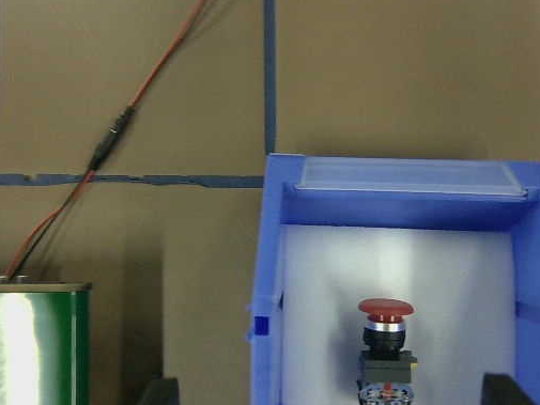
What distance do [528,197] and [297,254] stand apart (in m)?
0.168

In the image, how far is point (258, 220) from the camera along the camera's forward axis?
409 mm

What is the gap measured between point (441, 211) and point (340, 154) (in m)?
0.098

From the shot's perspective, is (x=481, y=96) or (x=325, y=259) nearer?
(x=325, y=259)

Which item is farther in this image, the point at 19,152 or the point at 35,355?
the point at 19,152

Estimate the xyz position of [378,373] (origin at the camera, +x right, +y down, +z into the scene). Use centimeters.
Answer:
(7.4, 11.7, 33.5)

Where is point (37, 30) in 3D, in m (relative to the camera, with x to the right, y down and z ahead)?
(-0.197, -0.146, 0.433)

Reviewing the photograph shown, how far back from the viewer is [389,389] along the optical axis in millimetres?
335

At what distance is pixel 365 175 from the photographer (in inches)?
13.84

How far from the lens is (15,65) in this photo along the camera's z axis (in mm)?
432

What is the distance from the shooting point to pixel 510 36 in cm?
40.8

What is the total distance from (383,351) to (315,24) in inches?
10.54

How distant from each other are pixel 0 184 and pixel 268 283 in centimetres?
27.7

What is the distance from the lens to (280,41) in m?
0.419

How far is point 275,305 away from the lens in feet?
0.916

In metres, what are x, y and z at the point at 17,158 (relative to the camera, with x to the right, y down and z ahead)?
(-0.211, -0.037, 0.426)

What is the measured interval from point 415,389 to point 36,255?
32.2cm

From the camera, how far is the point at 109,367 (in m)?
0.407

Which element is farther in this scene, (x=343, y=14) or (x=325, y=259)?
(x=343, y=14)

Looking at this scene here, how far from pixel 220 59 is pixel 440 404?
326 mm

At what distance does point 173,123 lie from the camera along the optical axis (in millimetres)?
420
